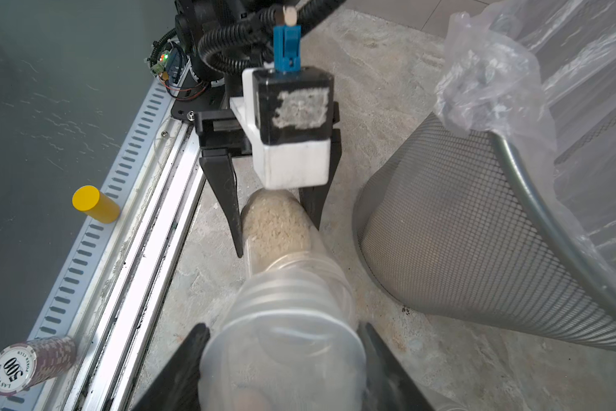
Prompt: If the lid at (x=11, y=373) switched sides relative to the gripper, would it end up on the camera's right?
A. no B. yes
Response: B

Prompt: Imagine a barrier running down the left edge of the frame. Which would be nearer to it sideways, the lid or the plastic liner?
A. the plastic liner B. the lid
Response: B

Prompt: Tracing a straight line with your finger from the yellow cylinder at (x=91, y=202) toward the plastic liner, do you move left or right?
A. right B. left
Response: A

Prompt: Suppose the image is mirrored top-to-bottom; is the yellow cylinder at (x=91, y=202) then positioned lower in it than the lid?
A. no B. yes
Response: B

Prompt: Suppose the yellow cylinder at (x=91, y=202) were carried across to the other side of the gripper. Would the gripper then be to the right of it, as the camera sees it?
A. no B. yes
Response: A

